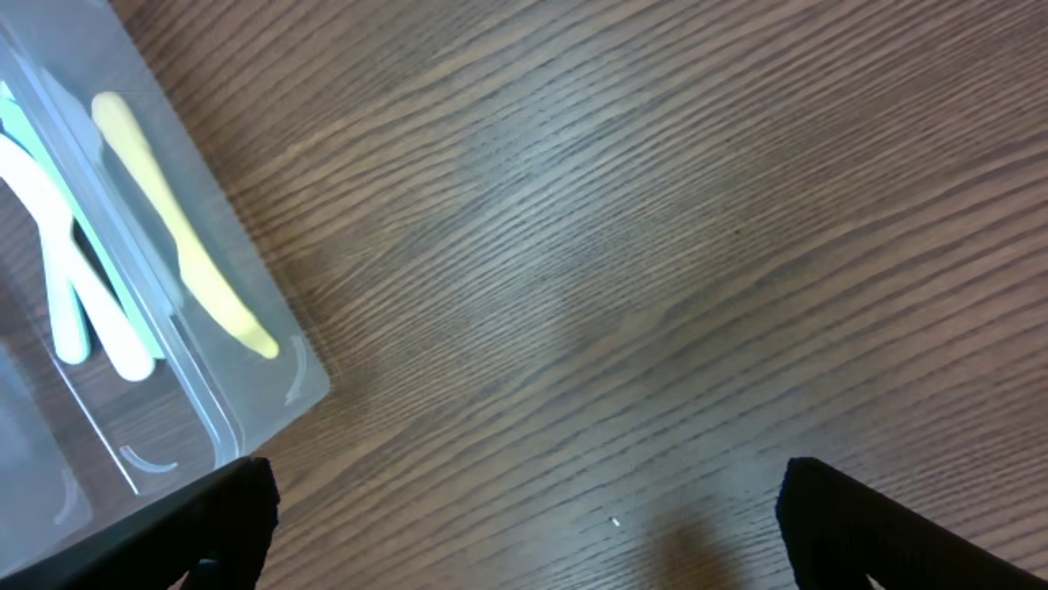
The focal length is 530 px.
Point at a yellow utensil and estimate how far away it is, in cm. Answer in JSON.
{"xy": [110, 112], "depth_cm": 29.7}
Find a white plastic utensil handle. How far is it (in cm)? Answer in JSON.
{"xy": [27, 179], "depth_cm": 30.7}
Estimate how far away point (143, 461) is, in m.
0.329
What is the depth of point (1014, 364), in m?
0.235
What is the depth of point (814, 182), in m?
0.241
